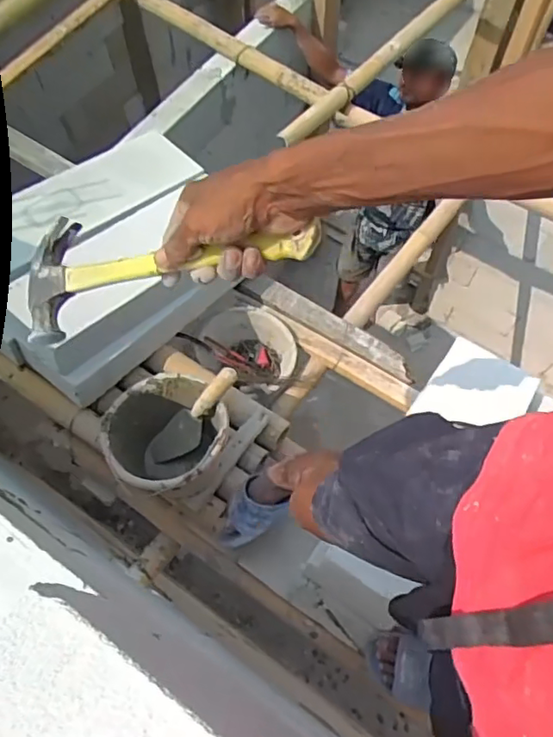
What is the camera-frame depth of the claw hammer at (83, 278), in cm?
50.0
